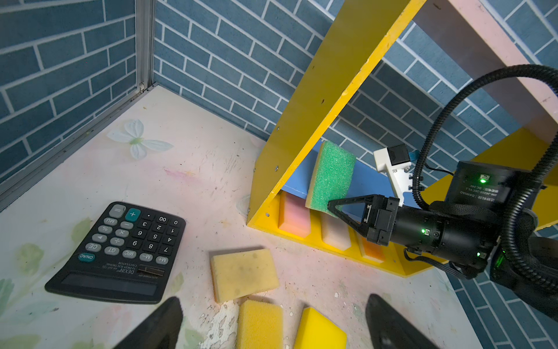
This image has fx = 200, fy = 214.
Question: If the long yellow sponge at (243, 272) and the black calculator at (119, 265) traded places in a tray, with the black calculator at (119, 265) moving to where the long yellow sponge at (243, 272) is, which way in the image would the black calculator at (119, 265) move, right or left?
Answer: right

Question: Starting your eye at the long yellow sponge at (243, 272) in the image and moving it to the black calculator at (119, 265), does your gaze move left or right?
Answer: left

